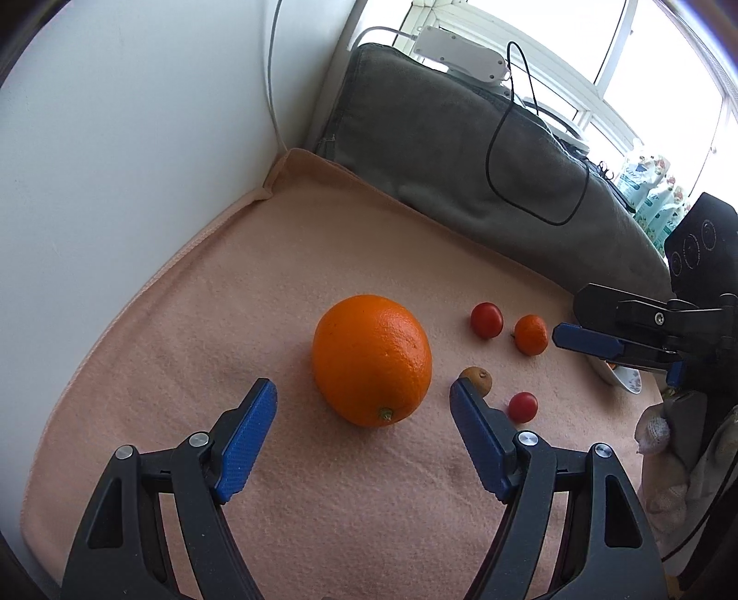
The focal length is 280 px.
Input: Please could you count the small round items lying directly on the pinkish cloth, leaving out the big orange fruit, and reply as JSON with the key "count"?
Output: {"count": 4}
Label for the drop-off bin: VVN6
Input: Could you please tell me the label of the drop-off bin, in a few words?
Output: Bin VVN6
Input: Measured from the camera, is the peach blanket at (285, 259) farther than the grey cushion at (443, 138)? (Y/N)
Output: N
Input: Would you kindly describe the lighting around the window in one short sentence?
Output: Bright light makes the window panes look washed out and white.
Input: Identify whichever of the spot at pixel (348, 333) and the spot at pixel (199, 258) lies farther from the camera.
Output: spot at pixel (199, 258)
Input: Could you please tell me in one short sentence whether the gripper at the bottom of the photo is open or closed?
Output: The gripper is open.
